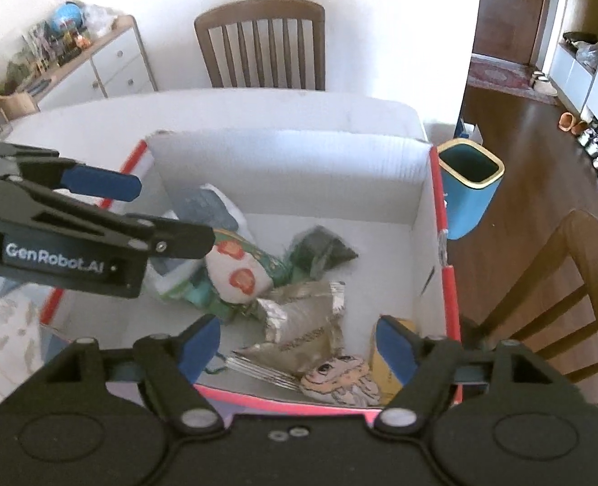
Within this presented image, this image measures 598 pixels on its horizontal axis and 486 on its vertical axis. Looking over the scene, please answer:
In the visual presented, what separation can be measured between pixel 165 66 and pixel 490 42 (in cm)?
248.9

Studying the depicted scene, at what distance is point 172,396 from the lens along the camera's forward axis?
0.062 meters

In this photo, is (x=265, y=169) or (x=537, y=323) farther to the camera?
(x=537, y=323)

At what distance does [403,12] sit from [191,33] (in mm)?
798

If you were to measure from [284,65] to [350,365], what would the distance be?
1151 mm

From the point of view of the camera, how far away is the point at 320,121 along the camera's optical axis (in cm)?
47.6

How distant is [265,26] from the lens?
39.52 inches

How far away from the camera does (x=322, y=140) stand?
0.284 metres

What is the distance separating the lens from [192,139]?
303 mm

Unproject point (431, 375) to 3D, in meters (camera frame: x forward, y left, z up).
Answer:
(0.072, -0.032, -0.032)

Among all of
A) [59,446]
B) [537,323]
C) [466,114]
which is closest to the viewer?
[59,446]

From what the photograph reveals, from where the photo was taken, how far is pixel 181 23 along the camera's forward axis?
1.055 m

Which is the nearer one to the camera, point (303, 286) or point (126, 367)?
point (126, 367)

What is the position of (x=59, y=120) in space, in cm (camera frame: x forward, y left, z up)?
(61.8, 57.5, 29.3)

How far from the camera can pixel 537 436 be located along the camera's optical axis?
0.139 ft

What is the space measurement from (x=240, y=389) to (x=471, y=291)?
3.569 feet

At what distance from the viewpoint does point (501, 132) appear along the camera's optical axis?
65.25 inches

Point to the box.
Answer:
(289, 169)
